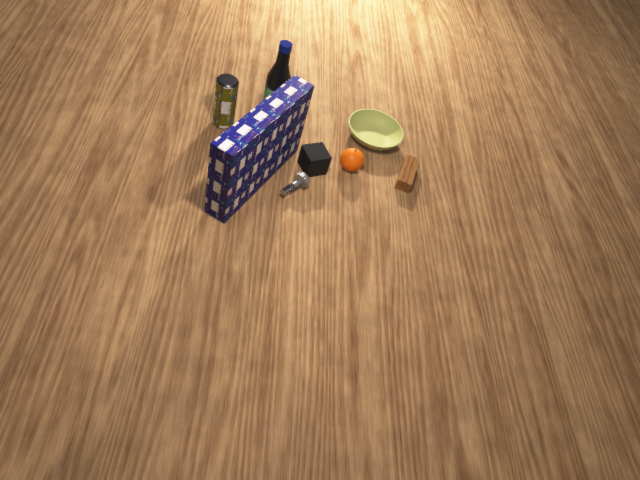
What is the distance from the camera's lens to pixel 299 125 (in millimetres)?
1224

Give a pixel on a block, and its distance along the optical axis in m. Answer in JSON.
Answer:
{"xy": [314, 159], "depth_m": 1.233}

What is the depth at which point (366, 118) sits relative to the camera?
4.739 feet

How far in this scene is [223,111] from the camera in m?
1.260

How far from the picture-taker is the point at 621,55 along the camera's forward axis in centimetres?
213.4

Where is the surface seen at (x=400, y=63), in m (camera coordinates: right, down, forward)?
(0.265, -0.581, 1.695)

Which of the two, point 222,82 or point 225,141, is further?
point 222,82

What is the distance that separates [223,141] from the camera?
0.987 meters

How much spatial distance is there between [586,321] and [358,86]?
902 millimetres

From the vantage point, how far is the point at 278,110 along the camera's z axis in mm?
1081

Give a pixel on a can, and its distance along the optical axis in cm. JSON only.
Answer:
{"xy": [225, 100], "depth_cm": 123.4}

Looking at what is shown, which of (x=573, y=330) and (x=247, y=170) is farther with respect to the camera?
(x=573, y=330)

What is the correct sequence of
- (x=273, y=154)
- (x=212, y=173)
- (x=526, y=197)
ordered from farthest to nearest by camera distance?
(x=526, y=197), (x=273, y=154), (x=212, y=173)

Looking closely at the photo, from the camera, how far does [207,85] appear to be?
1398 mm

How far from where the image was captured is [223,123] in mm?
1289

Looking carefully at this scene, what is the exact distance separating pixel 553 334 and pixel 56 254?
1057 millimetres

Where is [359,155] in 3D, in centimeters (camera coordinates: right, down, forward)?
(9.9, -21.1, 128.6)

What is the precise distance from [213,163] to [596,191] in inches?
44.95

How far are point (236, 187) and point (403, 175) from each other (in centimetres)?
45.9
